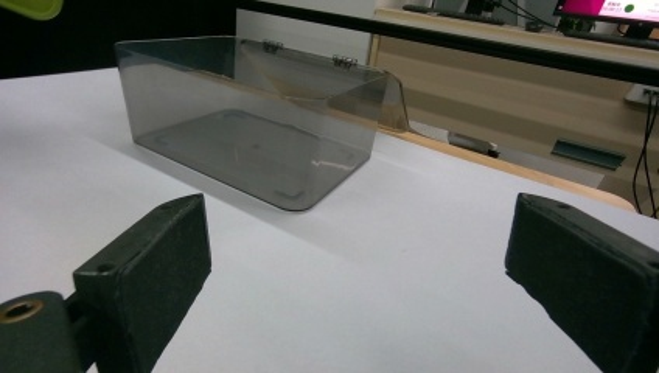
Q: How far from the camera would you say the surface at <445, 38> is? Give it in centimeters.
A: Close to 102.8 cm.
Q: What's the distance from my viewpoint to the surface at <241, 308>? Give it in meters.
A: That's 0.198 m.
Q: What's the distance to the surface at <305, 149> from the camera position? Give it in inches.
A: Maybe 10.2 in.
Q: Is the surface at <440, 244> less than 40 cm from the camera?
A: yes
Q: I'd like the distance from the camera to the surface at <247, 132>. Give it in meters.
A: 0.270 m.
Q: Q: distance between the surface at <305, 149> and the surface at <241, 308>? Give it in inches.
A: Roughly 4.8 in.
